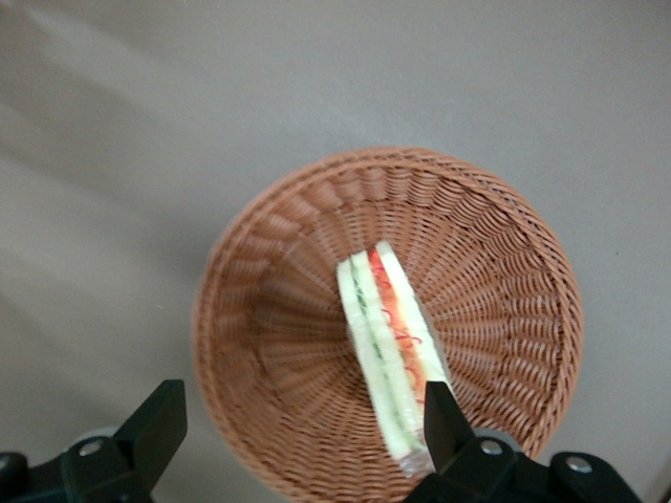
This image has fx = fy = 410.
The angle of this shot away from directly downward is 6 deg.
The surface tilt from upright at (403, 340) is 49 deg.
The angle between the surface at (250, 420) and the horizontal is 54 deg.
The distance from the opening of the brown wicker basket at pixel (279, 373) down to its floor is 4.5 cm.
